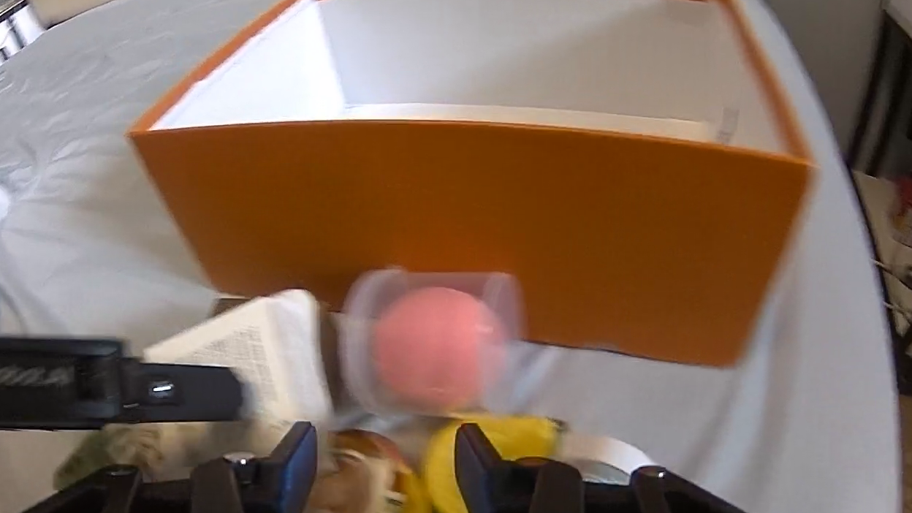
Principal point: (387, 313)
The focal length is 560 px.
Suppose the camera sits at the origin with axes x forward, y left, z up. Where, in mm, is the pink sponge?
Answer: (203, -19, -12)
